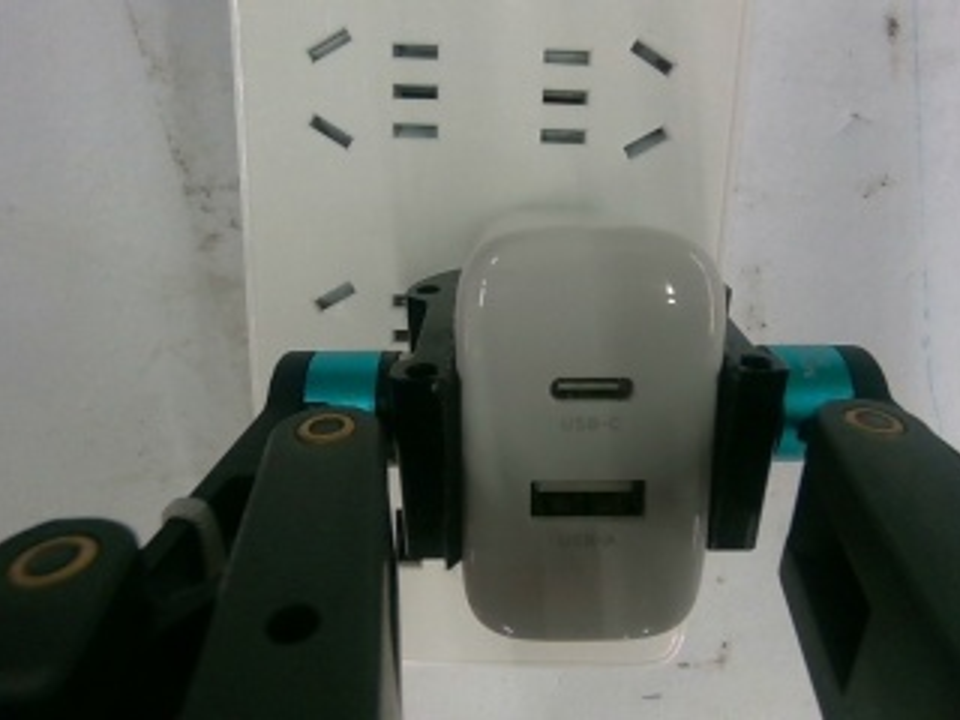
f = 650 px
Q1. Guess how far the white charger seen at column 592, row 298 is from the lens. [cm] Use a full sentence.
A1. The estimated depth of the white charger seen at column 592, row 298 from the camera is 8.0cm.

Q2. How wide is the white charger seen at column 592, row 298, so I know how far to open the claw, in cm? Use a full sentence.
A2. A gripper closing on the white charger seen at column 592, row 298 needs an opening of about 3.2cm.

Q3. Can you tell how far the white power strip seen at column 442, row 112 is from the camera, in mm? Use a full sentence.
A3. Looking through the camera, the white power strip seen at column 442, row 112 is about 110mm away.

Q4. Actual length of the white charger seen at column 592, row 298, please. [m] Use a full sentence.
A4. The longest side of the white charger seen at column 592, row 298 is approximately 0.057m.

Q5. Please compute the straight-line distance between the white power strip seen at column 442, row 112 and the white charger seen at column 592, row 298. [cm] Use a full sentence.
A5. The white power strip seen at column 442, row 112 and the white charger seen at column 592, row 298 sit about 5.1cm from each other.

